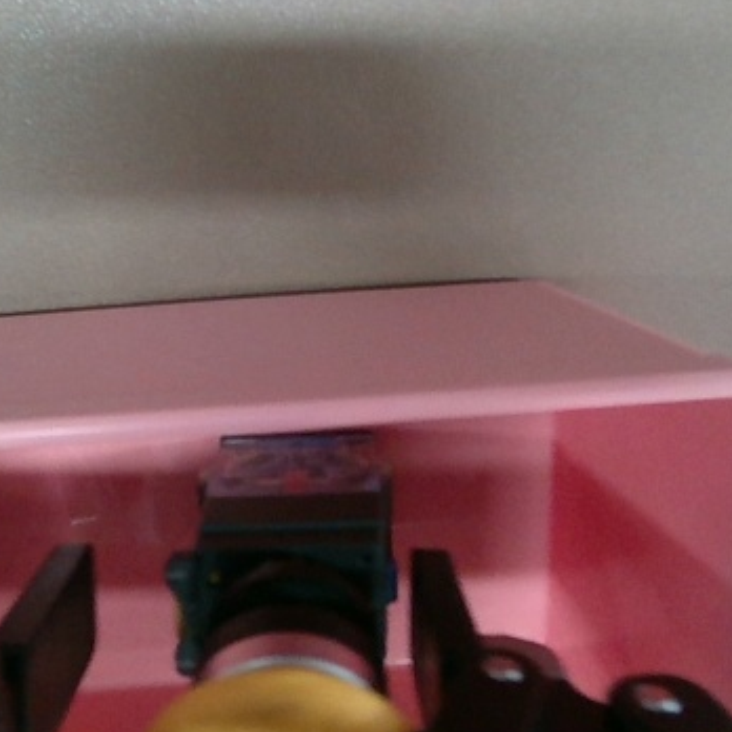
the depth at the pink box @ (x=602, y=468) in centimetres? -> 16.0 centimetres
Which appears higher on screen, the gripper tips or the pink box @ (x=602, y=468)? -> the pink box @ (x=602, y=468)
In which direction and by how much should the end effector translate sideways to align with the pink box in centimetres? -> 6.9 centimetres to the right
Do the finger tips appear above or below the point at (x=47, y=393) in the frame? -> below
